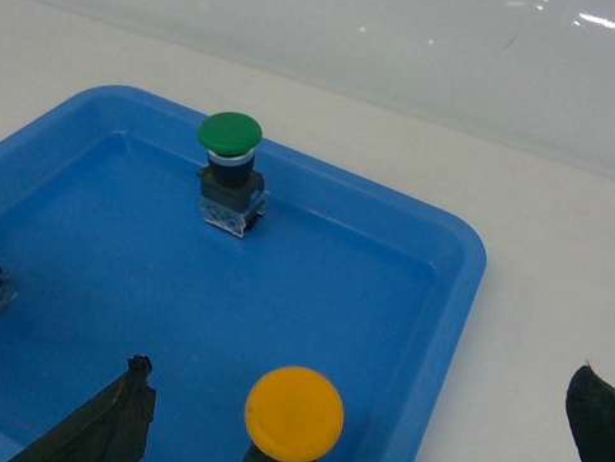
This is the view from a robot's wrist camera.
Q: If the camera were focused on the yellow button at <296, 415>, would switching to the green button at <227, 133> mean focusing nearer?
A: No
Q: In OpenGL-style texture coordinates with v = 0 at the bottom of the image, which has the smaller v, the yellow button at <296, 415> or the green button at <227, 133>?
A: The yellow button
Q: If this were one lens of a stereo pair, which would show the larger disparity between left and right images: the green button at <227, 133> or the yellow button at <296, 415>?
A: The yellow button
